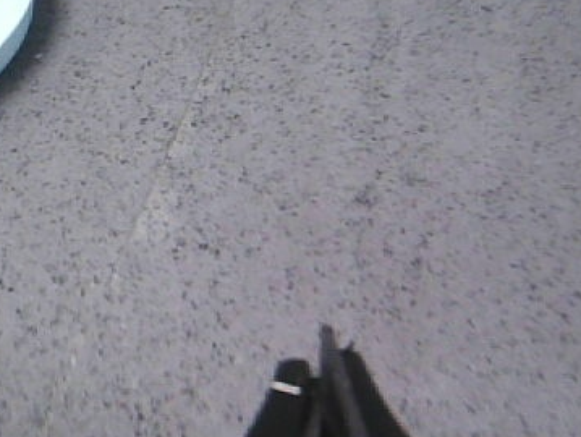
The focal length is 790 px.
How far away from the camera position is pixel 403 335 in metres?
0.27

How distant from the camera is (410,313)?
0.28 meters

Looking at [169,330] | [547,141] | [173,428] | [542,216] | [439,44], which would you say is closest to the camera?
[173,428]

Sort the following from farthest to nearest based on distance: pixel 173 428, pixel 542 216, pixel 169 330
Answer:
1. pixel 542 216
2. pixel 169 330
3. pixel 173 428

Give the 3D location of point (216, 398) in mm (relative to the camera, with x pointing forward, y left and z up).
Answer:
(262, 24, -59)

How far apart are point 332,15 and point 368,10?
0.02 meters

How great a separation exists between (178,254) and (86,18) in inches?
6.14

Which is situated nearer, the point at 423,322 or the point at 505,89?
the point at 423,322

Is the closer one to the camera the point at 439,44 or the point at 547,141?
the point at 547,141

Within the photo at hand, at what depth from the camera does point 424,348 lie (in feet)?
0.88

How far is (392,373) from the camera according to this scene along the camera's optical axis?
265 mm

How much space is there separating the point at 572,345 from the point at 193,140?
0.17 m

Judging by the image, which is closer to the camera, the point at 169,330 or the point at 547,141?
the point at 169,330

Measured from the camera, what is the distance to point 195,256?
0.979 feet

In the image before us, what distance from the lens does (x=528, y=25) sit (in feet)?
1.22

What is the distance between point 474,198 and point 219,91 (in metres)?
0.12

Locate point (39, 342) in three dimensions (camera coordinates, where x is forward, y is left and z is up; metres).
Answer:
(0.279, 0.086, -0.043)

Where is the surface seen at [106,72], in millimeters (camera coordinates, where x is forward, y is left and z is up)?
(366, 84, 67)

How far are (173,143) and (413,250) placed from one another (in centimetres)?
11.2

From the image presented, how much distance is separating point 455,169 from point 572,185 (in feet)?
0.15

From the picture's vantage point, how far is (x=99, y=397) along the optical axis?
0.870 ft

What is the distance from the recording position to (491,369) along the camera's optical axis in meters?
0.26

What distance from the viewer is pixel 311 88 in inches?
13.89
